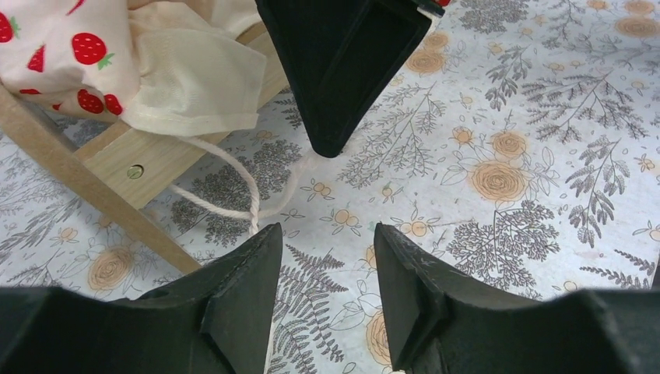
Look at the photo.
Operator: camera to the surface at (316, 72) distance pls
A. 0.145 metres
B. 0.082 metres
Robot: A
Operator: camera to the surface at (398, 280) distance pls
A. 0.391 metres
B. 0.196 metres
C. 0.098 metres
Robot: C
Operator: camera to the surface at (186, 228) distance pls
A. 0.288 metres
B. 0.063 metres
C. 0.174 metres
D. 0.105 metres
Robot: A
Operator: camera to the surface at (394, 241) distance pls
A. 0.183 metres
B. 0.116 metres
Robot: B
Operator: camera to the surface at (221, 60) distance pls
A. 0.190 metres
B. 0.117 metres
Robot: A
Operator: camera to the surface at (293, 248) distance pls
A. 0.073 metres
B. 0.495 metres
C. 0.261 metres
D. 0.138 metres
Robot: C
